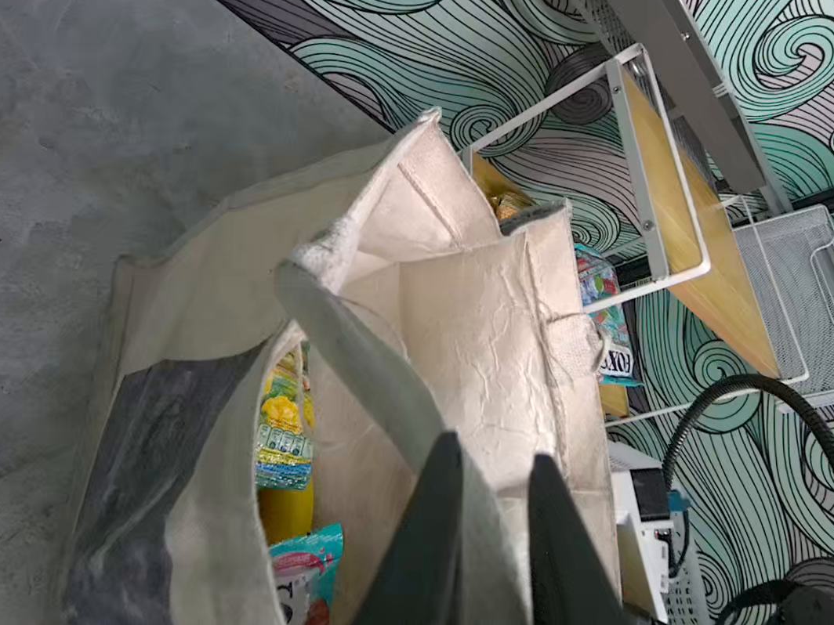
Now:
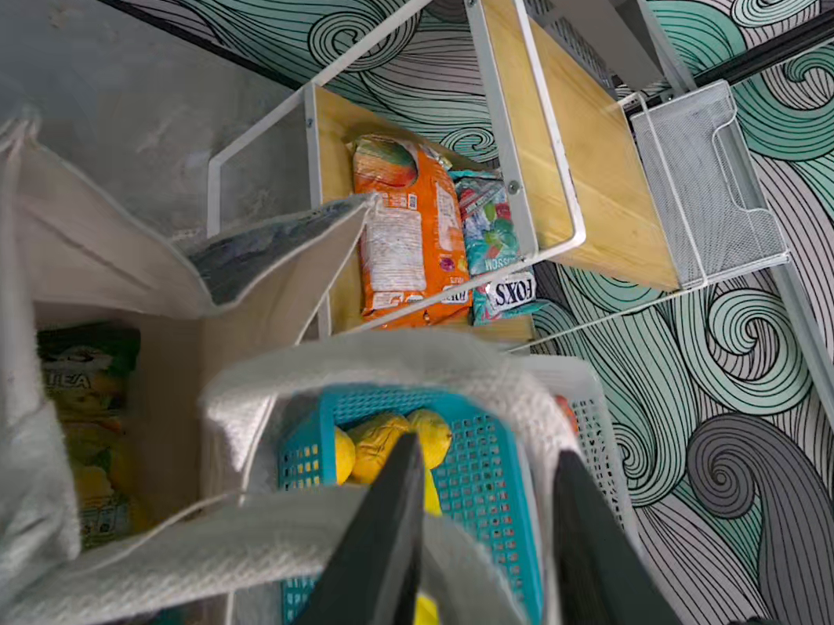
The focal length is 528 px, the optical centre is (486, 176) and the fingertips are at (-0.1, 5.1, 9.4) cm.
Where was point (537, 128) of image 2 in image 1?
[666, 189]
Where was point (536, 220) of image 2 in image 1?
[667, 249]
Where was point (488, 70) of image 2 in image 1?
[629, 141]
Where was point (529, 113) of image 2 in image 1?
[661, 175]
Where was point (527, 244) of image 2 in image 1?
[658, 269]
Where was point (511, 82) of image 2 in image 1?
[648, 151]
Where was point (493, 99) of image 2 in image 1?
[631, 165]
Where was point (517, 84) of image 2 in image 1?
[653, 153]
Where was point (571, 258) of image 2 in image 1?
[693, 294]
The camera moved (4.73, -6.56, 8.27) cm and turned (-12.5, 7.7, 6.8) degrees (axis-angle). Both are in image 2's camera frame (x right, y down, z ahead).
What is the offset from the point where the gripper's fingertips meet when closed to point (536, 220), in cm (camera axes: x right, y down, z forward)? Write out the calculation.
In image 1: (667, 249)
Lens distortion: small
Without the rotation = (667, 249) rotated by (12.5, -7.7, -6.8) degrees = (591, 116)
Shift in y = 116 - 220 = -104 px
Pixels from centre = 116 - 176 = -60 px
Depth = (focal length * move down - pixels from centre * move ahead) / shift = (528 * (-6.56) - (-60) * 8.27) / (-104) = (-3463.68 - (-496.2)) / (-104) = -2967.48 / (-104) = 28.5 cm
Right of the camera: about 2.7 cm
Down from the camera: about 2.2 cm
From the fingertips = (right, down, depth) - fingertips = (2.7, 2.2, 28.5) - (-0.1, 5.1, 9.4) = (2.8, -2.9, 19.1) cm
Between the fingers? no
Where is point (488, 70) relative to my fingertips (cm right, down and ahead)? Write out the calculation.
In image 1: (629, 141)
Lens distortion: small
Without the rotation = (629, 141) rotated by (12.5, -7.7, -6.8) degrees = (547, 11)
Shift in x = 547 - 488 = 59 px
Pixels from centre = 547 - 486 = 61 px
Depth = (focal length * move right - pixels from centre * move ahead) / shift = (528 * 4.73 - 61 * 8.27) / 59 = (2497.44 - 504.47) / 59 = 1992.97 / 59 = 33.8 cm
Right of the camera: about 0.1 cm
Down from the camera: about -6.3 cm
From the fingertips = (right, down, depth) - fingertips = (0.1, -6.3, 33.8) - (-0.1, 5.1, 9.4) = (0.2, -11.4, 24.4) cm
Between the fingers? no
